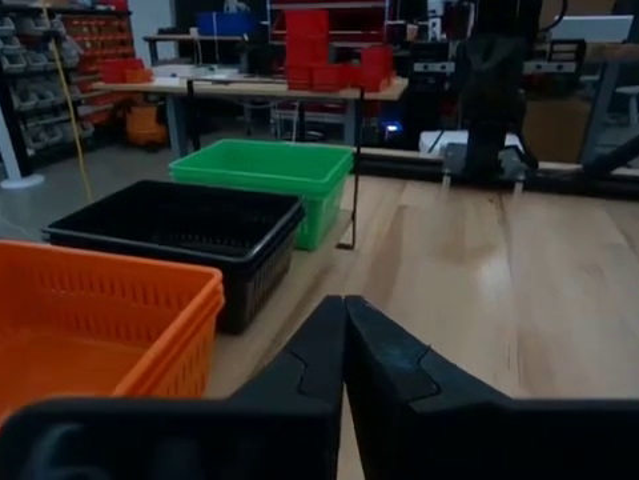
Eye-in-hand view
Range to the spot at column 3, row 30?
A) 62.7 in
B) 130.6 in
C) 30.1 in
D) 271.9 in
B
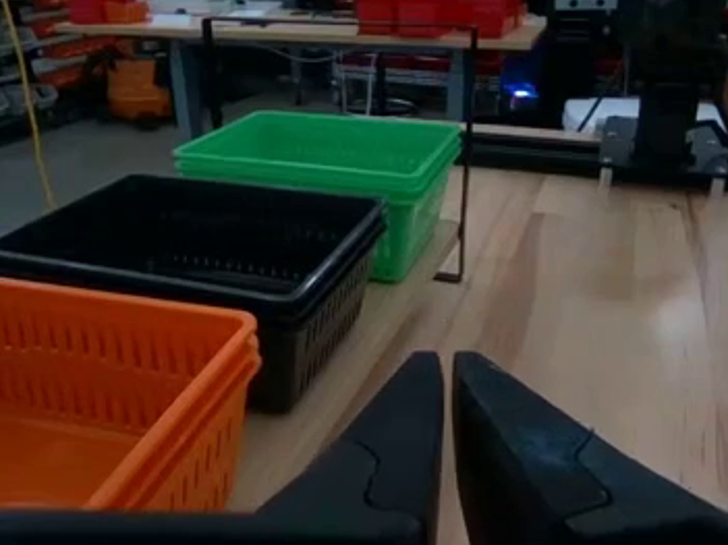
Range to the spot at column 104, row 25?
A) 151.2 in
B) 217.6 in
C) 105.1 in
C
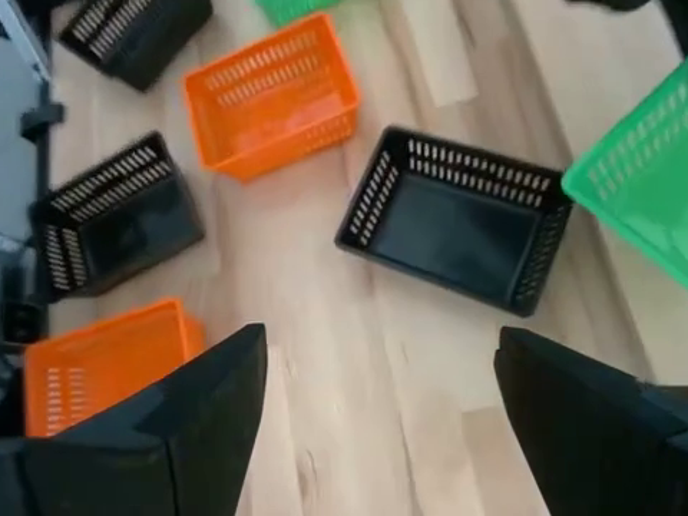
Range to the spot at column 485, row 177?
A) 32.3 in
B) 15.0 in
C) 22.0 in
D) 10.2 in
B
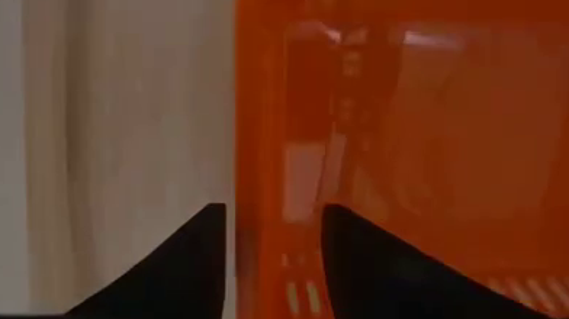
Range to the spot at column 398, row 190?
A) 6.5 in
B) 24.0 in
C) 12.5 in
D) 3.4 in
A
